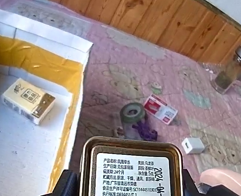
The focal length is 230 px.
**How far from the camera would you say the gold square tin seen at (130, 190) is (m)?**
0.091

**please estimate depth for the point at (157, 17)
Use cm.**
74.3

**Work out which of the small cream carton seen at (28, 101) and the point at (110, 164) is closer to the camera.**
point at (110, 164)

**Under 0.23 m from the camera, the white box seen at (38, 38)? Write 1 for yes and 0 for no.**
0

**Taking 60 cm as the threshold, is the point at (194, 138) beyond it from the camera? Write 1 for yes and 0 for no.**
0

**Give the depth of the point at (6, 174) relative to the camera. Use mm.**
260

